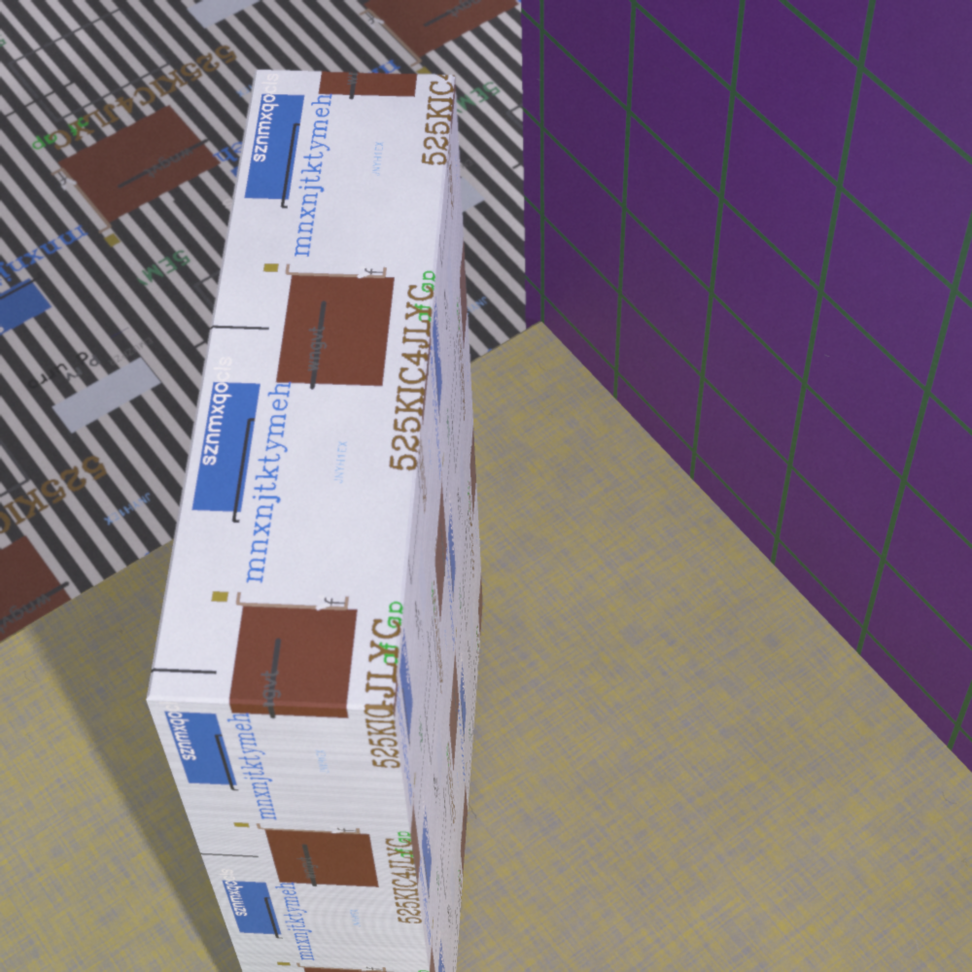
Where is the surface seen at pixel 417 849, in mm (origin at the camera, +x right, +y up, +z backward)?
(-18, -96, -539)

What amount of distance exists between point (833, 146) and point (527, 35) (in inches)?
6.88

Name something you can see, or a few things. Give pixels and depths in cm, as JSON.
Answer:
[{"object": "box", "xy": [331, 538], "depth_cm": 48.2}]

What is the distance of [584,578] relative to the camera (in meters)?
0.82

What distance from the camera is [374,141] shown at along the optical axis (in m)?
0.55

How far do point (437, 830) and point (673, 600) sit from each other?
225mm

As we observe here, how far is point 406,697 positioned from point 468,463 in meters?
0.20

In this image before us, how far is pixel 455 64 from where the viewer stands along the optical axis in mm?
2179

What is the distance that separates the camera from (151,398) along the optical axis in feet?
6.38

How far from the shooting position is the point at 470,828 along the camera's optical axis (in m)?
0.76

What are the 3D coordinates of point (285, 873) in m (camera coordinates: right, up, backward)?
(-0.053, -0.103, -0.541)

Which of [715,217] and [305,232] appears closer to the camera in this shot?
[305,232]

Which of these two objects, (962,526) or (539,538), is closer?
(962,526)

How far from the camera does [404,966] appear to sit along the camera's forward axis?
594 millimetres

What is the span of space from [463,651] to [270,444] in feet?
0.71

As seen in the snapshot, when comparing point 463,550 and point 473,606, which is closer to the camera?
point 463,550

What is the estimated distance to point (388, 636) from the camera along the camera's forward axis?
0.47 metres

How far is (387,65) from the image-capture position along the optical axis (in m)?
2.18
